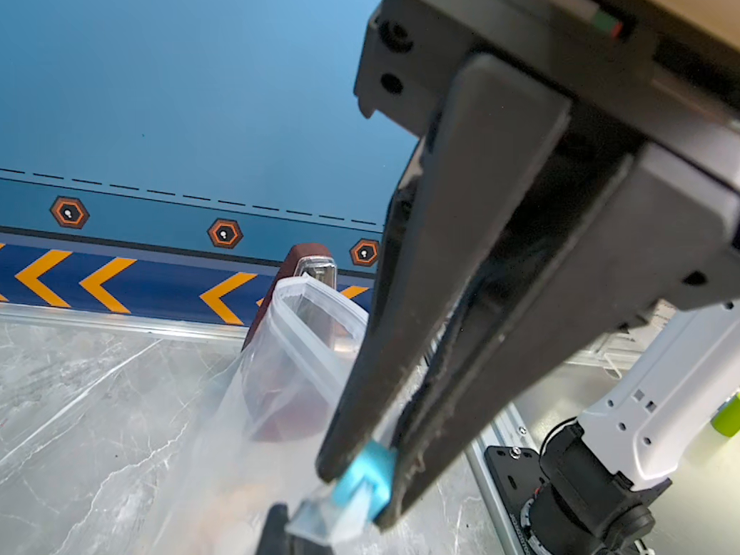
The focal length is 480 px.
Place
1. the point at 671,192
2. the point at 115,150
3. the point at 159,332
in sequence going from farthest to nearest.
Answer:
the point at 159,332 > the point at 115,150 > the point at 671,192

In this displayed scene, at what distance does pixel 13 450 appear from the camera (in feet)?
1.38

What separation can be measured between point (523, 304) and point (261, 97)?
1.653 ft

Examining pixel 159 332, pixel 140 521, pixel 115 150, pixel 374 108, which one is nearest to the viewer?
pixel 374 108

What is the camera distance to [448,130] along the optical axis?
9.1 centimetres

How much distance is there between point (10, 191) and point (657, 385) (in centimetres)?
69.0

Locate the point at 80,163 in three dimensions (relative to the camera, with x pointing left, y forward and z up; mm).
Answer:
(348, 524, 128)

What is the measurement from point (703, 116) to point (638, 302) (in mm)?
34

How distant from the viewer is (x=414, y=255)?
0.09 meters

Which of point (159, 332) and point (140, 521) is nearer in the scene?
point (140, 521)

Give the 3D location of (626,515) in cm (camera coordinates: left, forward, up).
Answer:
(-20.9, 45.1, -18.6)

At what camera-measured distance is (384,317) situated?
0.315ft

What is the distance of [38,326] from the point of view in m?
0.54

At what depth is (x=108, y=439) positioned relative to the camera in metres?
0.46

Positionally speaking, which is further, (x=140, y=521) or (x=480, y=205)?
(x=140, y=521)

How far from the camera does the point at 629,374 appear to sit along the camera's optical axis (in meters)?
0.44

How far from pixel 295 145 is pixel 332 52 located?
109 mm

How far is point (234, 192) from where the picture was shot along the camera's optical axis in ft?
1.93

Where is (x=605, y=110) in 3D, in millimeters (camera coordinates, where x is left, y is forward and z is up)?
(-40, 90, 27)

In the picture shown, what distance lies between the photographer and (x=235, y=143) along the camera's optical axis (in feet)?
1.81

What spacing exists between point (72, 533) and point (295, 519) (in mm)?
424

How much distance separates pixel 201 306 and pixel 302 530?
639 millimetres

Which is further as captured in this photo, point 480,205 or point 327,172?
point 327,172
